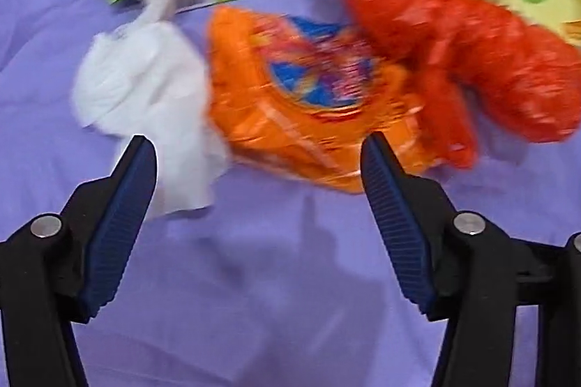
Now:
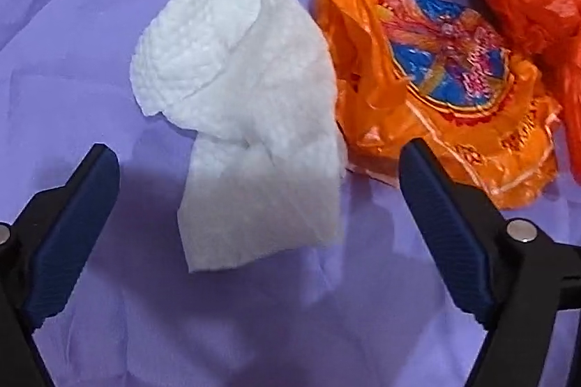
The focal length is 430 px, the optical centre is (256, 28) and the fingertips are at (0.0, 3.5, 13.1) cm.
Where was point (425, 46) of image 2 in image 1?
[300, 62]
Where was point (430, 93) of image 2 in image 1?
[300, 99]
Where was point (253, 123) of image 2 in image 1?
[152, 126]
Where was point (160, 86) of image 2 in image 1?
[90, 105]
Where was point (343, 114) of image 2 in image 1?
[222, 118]
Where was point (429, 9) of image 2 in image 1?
[308, 31]
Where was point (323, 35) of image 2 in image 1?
[205, 61]
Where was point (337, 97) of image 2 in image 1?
[215, 105]
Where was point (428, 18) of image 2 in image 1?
[306, 39]
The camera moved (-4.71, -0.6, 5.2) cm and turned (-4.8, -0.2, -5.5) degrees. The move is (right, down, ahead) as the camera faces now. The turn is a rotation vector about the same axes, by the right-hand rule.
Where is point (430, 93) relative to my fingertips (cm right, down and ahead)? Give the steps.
Same point in image 1: (300, 99)
Lens distortion: too large to triangulate
Depth by eye ~ 15.4 cm
Right of the camera ~ 6.7 cm
Down from the camera ~ 2.5 cm
From the fingertips = (right, down, depth) - fingertips = (6.7, 2.5, 15.4) - (0.0, 3.5, 13.1) = (6.7, -1.0, 2.3) cm
Between the fingers? no
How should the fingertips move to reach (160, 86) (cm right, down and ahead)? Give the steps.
Same point in image 1: (90, 105)
Lens distortion: too large to triangulate
Depth by eye ~ 13.6 cm
Right of the camera = (x - centre x) * depth / focal length = (160 - 256) * 13.6 / 430 = -3.0 cm
Down from the camera = (y - centre y) * depth / focal length = (86 - 28) * 13.6 / 430 = 1.8 cm
From the fingertips = (right, down, depth) - fingertips = (-3.0, 1.8, 13.6) - (0.0, 3.5, 13.1) = (-3.0, -1.7, 0.5) cm
Between the fingers? maybe
